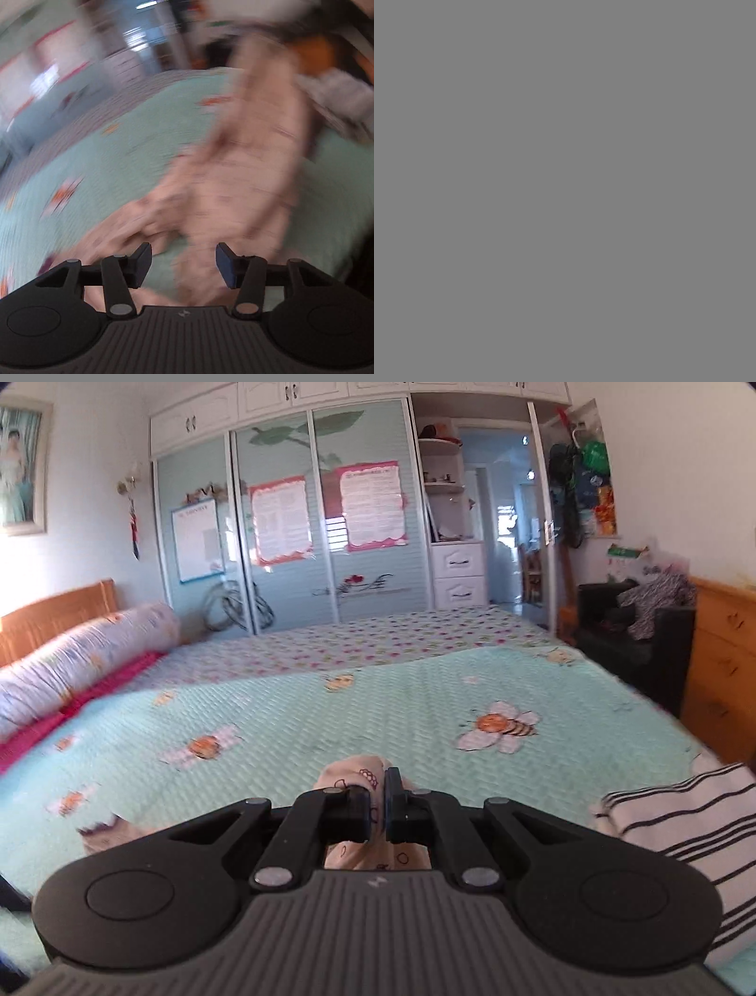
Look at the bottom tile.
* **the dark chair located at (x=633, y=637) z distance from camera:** 4 ft
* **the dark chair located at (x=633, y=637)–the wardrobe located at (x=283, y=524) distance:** 7 ft
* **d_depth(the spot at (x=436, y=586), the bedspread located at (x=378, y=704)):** 5 ft
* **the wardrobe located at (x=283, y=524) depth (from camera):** 7 ft
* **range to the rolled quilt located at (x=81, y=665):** 3 ft
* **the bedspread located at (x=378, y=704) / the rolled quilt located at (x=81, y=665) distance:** 3 ft
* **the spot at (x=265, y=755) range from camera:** 2 ft
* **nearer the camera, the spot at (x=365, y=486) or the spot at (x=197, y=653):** the spot at (x=197, y=653)
